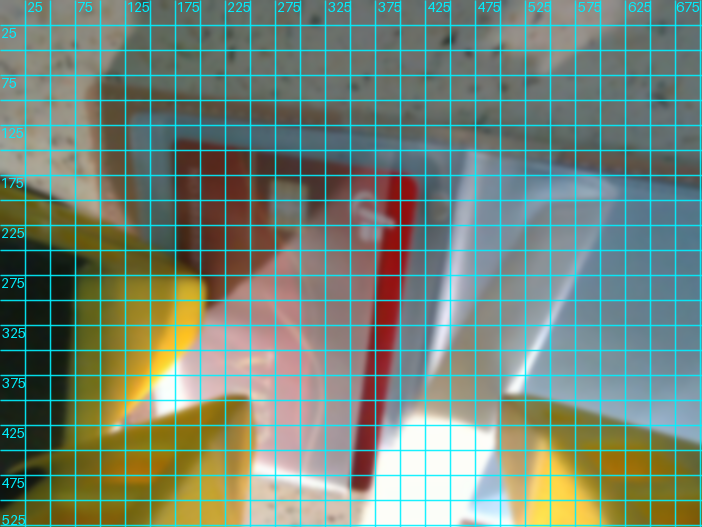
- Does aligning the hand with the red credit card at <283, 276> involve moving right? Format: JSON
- {"answer": false}
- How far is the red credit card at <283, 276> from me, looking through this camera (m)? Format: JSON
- {"answer_m": 0.107}
